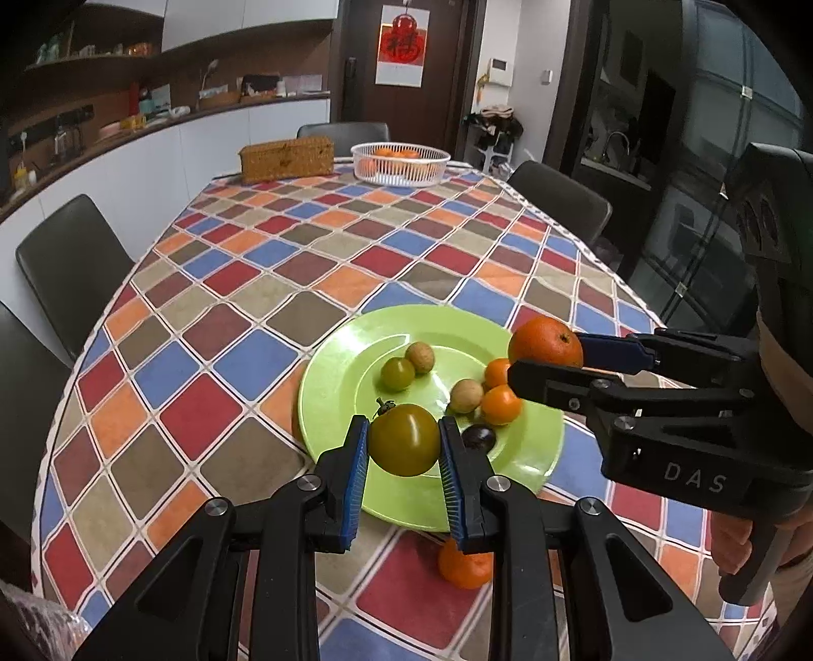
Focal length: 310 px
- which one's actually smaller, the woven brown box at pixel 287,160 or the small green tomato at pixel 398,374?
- The small green tomato
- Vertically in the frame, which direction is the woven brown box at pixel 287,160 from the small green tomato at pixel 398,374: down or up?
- Up
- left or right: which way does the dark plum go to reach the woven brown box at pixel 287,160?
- Left
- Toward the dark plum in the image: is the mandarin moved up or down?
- Up
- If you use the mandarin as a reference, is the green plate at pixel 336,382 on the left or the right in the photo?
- Left
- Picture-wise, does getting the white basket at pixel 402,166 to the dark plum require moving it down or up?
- Down
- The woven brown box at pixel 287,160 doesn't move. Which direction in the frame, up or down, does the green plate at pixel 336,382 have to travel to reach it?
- Up
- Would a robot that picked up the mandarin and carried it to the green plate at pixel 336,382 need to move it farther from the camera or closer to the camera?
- Farther
